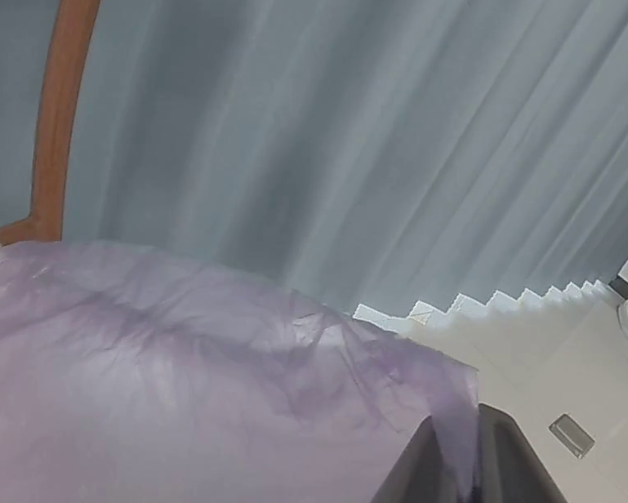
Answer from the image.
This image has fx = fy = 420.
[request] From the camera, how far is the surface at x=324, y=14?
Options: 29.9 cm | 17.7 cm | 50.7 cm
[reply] 50.7 cm
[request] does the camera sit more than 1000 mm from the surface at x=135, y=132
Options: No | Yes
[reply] No
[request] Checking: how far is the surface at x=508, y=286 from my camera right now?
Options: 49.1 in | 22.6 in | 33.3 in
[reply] 49.1 in
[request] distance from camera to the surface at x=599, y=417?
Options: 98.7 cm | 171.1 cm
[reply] 98.7 cm
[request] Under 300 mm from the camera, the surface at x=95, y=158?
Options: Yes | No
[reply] No
